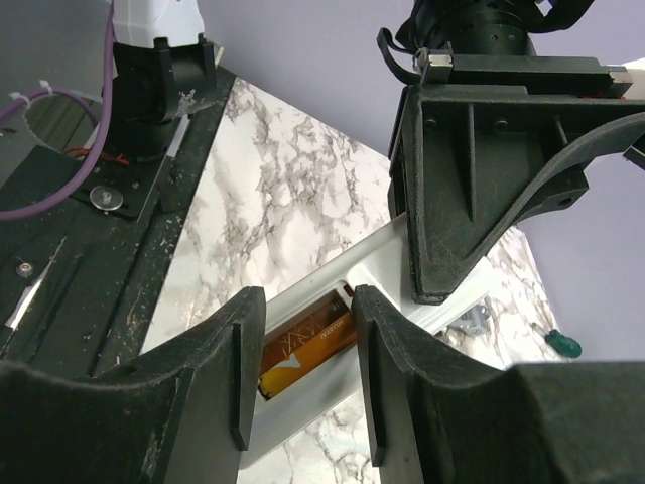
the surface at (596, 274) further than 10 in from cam Yes.
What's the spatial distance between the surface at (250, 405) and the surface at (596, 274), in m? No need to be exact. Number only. 0.82
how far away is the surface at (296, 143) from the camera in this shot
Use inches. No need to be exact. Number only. 25
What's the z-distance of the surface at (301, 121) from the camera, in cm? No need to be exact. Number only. 67
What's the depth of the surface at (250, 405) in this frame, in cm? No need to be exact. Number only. 12
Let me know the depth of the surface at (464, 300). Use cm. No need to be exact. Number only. 16
